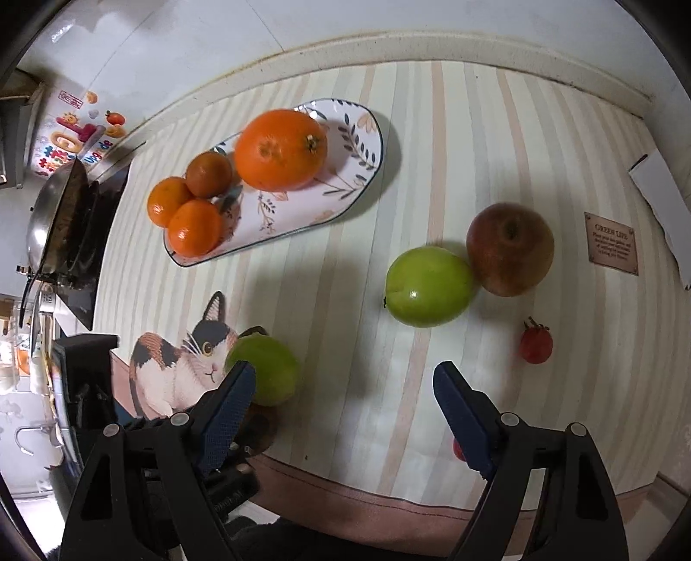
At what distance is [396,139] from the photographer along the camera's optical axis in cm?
22.6

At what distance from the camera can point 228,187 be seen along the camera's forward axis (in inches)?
10.67

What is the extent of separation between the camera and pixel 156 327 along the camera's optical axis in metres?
0.296

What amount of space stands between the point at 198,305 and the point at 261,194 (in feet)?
0.466

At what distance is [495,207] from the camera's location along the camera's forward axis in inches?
5.80

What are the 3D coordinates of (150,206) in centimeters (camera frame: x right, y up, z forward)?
(-22.5, 10.1, 23.9)

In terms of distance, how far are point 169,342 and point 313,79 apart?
39.7cm

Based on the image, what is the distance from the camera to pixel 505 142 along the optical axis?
190 millimetres

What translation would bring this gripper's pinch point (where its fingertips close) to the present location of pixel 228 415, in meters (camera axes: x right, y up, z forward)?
(-0.043, -0.008, -0.046)

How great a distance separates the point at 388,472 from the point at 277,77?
0.505 m

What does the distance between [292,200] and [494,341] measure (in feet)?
0.704

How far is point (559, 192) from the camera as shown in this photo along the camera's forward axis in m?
0.169

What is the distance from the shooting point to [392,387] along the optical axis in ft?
0.643

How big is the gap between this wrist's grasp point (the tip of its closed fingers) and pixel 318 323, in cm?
9.7

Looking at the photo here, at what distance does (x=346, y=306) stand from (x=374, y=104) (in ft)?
0.731

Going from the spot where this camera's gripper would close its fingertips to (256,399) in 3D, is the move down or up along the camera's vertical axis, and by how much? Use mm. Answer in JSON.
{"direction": "down", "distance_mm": 43}

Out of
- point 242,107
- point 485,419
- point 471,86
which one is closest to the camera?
point 485,419

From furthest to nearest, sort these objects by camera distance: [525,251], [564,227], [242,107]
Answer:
[242,107]
[564,227]
[525,251]

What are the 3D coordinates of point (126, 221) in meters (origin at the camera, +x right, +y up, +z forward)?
(-0.427, 0.143, 0.382)

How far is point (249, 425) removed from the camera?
165 mm

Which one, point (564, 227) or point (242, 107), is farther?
point (242, 107)

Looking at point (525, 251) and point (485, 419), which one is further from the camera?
point (525, 251)

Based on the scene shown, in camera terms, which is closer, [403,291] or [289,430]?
[403,291]

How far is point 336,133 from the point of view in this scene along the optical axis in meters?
0.236

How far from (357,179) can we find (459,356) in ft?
0.545

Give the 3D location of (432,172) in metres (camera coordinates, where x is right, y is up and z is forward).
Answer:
(0.079, 0.108, 0.211)

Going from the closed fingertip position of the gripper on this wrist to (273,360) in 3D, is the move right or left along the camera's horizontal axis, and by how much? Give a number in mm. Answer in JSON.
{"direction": "left", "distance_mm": 53}
